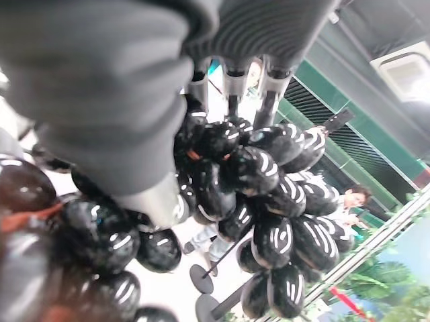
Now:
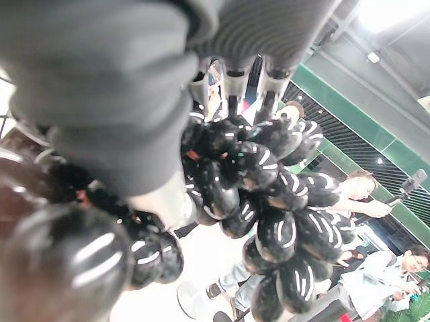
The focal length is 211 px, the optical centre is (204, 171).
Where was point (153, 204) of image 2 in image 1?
on the gripper
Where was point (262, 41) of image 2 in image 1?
on the gripper
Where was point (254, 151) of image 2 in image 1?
moved
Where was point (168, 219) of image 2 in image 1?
on the gripper
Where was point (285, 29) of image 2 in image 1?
on the gripper
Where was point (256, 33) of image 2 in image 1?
on the gripper
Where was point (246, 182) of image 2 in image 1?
moved
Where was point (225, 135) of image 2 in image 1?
moved
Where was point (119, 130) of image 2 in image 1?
on the gripper
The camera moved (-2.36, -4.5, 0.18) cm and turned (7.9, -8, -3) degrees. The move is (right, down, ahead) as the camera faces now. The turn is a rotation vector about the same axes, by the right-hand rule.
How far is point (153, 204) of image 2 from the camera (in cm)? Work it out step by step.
Match in image 1: it moves with the camera, so can't triangulate
Depth ~ 7.2 cm
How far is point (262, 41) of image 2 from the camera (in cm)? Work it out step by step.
Match in image 1: it moves with the camera, so can't triangulate
Depth ~ 7.4 cm
